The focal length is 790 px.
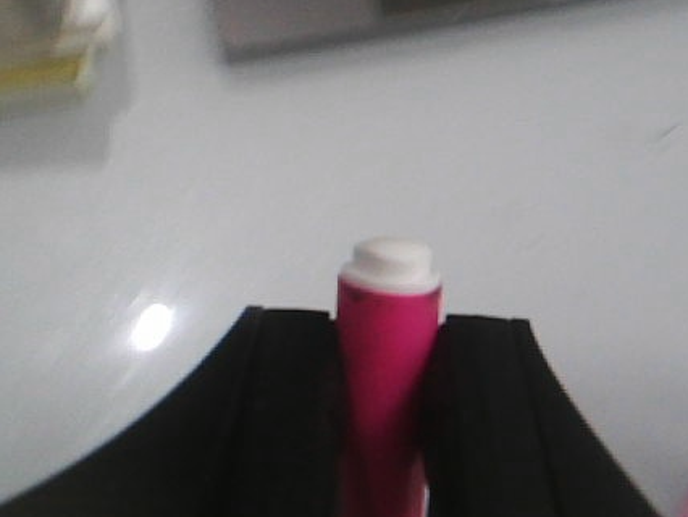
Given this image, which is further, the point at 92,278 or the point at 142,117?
the point at 142,117

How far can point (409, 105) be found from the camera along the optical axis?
387 millimetres

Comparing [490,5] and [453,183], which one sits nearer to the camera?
[453,183]

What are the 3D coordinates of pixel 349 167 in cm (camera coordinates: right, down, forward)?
(0.3, -4.3, 37.0)

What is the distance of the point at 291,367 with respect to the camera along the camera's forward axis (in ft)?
0.339

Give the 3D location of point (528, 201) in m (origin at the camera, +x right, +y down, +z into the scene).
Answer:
(0.085, -0.026, 0.361)

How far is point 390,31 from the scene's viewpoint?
15.92 inches

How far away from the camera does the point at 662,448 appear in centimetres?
30.9

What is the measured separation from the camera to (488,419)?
0.092 m

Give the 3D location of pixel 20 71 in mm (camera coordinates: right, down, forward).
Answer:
(-151, -87, 375)

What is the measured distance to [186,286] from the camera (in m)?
0.342

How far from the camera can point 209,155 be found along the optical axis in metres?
0.373

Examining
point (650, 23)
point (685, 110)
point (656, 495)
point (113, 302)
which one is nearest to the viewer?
point (656, 495)

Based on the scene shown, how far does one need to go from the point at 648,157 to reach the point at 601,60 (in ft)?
0.206

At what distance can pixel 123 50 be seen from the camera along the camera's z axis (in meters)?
0.402

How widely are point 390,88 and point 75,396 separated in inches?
7.91

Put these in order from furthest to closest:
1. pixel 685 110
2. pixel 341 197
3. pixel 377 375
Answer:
pixel 685 110 > pixel 341 197 > pixel 377 375

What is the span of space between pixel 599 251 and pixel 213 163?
0.181 m

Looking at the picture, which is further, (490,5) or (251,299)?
(490,5)

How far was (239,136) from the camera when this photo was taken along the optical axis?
37.8 cm

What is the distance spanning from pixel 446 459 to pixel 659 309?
275 mm

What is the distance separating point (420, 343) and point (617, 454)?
0.230 meters

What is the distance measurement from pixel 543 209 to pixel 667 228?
0.056 metres
